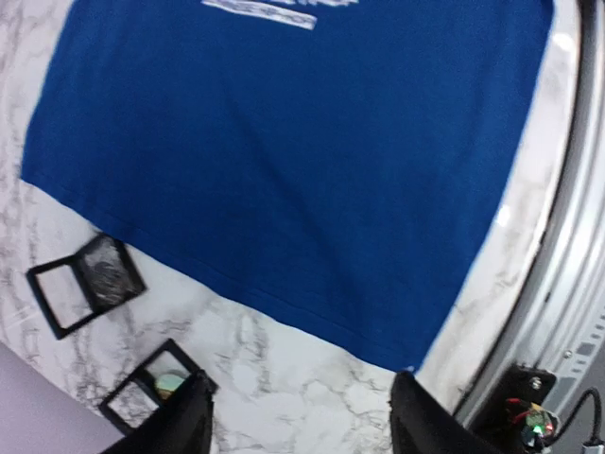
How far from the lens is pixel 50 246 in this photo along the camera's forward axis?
0.951 feet

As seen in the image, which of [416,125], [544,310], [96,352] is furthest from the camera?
[96,352]

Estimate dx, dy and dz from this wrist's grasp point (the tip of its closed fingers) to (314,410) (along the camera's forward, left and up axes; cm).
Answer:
(17.7, -1.3, -12.4)

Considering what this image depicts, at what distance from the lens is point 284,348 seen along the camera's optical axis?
262 millimetres

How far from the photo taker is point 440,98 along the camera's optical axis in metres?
0.21

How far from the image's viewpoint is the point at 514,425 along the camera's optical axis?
9.48 inches

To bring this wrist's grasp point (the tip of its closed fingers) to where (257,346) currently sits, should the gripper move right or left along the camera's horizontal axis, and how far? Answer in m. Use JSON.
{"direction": "left", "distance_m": 0.037}

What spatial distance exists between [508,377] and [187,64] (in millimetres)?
404

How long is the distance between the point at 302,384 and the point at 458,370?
0.14m

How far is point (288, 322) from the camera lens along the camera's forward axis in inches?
10.08

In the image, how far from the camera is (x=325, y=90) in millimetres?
220

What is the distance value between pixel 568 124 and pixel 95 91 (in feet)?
1.39

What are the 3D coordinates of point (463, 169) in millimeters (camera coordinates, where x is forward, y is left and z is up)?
(214, -120, 38)

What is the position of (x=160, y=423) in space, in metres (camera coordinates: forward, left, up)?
(0.061, 0.033, -0.047)

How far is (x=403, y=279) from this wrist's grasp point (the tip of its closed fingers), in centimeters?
16.2

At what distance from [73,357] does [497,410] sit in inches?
19.54

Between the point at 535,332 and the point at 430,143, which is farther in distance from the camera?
the point at 535,332

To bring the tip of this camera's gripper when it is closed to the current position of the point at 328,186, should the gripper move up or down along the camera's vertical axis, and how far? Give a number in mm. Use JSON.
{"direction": "up", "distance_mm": 78}

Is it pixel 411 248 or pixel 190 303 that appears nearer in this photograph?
pixel 411 248

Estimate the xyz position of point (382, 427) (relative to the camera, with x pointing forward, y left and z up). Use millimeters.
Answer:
(262, -80, -199)

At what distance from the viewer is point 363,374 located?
25.5cm

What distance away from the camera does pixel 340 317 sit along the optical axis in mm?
247

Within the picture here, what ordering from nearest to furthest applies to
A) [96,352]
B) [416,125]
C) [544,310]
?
[416,125] < [544,310] < [96,352]

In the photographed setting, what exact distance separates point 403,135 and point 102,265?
0.28m

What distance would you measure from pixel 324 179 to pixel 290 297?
9.6 cm

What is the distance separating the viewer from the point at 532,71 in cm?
19.0

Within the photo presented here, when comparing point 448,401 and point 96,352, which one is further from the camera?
point 96,352
